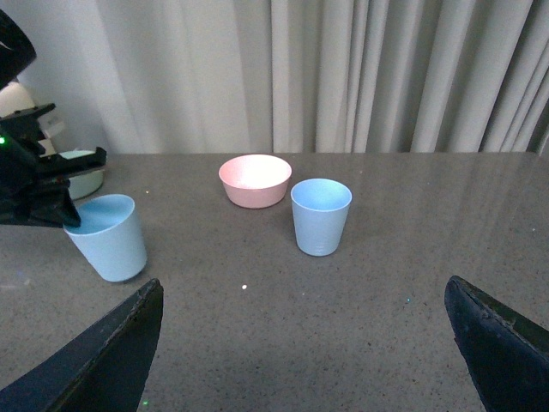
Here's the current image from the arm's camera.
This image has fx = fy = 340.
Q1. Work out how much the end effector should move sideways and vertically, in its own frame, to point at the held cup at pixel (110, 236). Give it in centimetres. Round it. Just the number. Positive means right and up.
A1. (-18, -13)

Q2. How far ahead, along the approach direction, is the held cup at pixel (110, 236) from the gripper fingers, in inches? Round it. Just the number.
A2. 9

